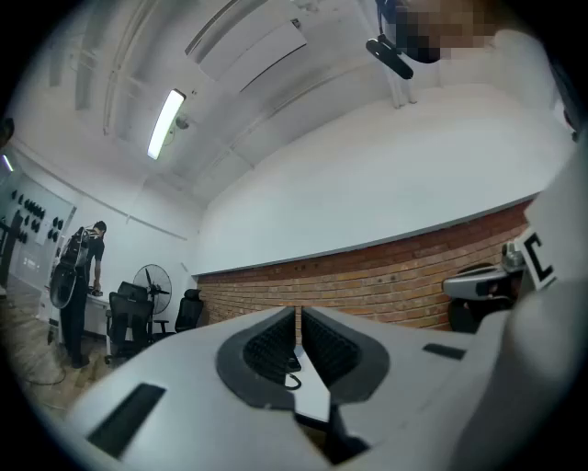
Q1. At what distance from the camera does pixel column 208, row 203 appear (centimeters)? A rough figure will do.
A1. Looks like 301 cm.

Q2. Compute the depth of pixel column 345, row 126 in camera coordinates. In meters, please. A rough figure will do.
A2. It's 1.23 m away.

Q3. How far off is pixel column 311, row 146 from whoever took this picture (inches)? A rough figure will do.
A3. It's 56 in away.

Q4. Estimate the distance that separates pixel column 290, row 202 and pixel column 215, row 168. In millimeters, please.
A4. Close to 1856 mm.

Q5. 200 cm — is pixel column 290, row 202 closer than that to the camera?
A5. yes

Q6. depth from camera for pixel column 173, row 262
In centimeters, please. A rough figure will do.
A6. About 214 cm.

